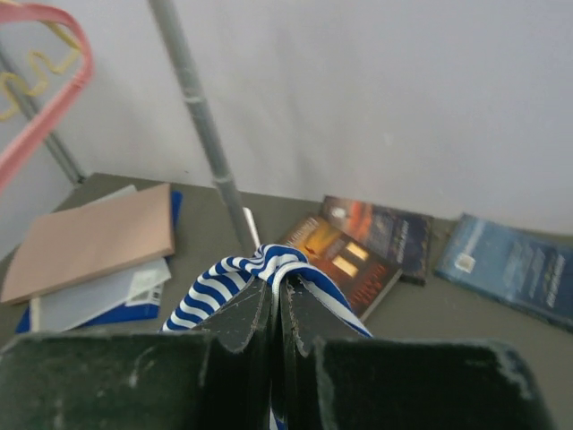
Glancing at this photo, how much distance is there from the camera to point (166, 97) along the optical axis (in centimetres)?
67.0

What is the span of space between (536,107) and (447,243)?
0.25m

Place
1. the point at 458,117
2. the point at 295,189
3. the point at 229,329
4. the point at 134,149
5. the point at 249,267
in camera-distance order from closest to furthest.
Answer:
the point at 229,329
the point at 249,267
the point at 458,117
the point at 295,189
the point at 134,149

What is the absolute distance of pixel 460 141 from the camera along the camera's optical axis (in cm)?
56.2

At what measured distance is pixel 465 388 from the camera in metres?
0.03

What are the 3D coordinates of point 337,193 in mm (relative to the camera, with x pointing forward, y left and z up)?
(715, -103, 49)

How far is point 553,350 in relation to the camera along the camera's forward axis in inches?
19.01

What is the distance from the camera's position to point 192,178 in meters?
0.81

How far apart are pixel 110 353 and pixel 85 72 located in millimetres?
490

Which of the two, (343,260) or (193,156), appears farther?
(193,156)

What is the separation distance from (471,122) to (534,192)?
0.17 metres

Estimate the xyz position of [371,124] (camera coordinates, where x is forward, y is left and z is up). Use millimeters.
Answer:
(586, -142, 157)

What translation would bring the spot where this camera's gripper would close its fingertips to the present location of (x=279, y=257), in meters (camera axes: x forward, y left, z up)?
(-0.013, -0.001, 0.005)

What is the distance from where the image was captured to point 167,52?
0.31 metres

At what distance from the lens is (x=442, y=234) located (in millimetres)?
644

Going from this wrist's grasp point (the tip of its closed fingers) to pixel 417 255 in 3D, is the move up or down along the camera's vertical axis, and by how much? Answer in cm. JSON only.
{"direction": "down", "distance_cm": 4.4}

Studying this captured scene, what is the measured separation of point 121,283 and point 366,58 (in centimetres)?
55.7

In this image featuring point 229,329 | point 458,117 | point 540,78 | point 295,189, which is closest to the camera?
point 229,329

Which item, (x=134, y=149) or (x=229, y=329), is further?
(x=134, y=149)

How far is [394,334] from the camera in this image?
1.712 feet

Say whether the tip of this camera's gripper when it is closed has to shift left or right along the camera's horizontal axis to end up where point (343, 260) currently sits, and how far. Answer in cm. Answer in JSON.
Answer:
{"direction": "right", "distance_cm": 9.9}

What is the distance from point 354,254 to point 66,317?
1.641 ft

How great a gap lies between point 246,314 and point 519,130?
0.58m

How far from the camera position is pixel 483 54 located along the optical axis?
18.34 inches

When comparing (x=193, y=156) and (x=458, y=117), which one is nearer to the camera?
(x=458, y=117)

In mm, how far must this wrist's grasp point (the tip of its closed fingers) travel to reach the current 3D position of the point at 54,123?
332

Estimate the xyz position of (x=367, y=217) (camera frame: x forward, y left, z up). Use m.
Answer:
(0.667, -0.154, 0.001)
